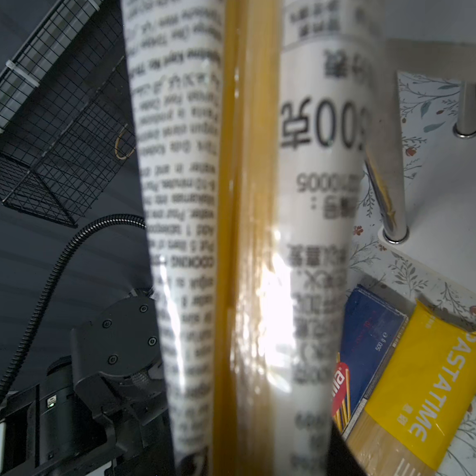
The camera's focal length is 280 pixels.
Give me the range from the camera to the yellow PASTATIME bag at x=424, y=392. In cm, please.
31.5 centimetres.
